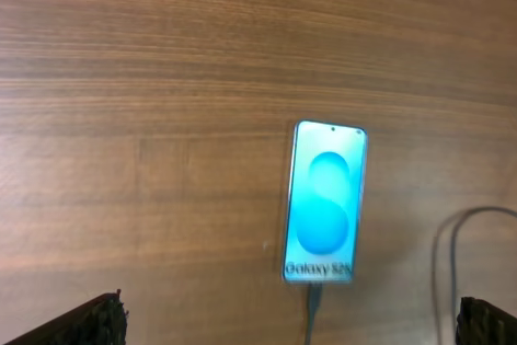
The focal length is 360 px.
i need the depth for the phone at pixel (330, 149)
32.4cm

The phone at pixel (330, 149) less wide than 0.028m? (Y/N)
N

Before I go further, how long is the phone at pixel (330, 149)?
14.5cm

